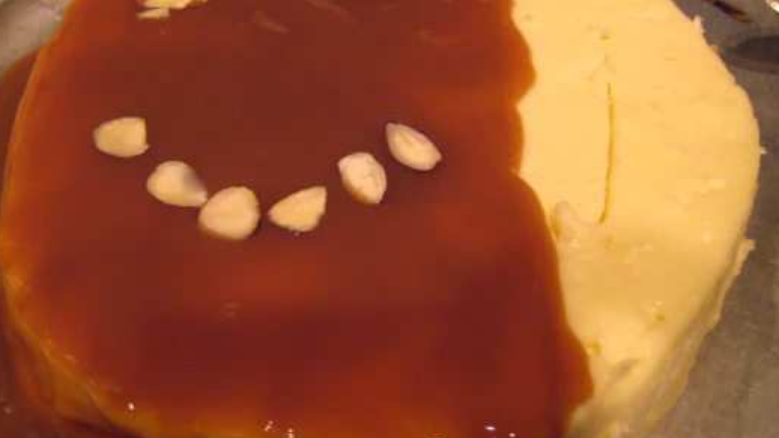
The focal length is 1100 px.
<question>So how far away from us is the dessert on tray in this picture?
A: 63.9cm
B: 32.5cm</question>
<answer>B</answer>
